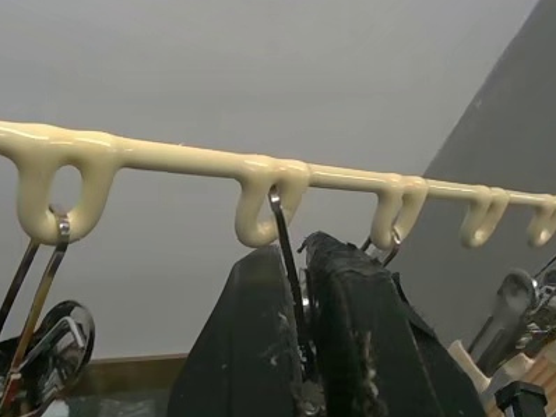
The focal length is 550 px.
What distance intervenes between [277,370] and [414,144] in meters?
0.99

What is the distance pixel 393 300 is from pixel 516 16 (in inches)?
38.85

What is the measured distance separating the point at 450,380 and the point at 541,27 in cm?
98.6

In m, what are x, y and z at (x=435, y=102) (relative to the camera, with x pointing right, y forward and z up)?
(0.271, 0.970, 0.185)

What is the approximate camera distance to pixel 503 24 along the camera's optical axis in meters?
0.92

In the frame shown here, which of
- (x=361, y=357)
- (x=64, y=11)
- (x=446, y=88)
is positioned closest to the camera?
(x=361, y=357)

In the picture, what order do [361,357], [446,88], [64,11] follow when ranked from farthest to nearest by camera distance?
1. [446,88]
2. [64,11]
3. [361,357]

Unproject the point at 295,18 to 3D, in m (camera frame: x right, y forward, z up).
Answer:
(0.022, 0.741, 0.255)

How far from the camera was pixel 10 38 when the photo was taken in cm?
59.6

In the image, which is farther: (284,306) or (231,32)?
(231,32)

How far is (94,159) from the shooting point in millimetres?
104

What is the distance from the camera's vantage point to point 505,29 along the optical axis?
932 mm

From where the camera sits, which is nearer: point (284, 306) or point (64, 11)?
point (284, 306)

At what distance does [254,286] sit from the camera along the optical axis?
0.258 feet

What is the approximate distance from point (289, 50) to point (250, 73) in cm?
6.3

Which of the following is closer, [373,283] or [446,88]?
[373,283]

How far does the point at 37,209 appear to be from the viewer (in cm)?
10.9

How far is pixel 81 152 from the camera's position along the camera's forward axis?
0.10 m

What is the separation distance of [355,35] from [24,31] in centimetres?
44.5

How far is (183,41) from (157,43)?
0.112ft

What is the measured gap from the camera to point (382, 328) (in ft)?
0.23

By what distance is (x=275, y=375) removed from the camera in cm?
6.4

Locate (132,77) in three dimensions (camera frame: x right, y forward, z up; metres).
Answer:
(-0.185, 0.688, 0.166)
